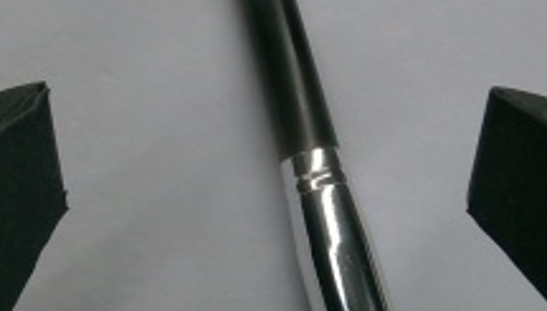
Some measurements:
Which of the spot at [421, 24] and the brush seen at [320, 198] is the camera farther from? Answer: The spot at [421, 24]
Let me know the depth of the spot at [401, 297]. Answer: 6.2 in
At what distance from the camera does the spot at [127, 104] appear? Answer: 6.2 in
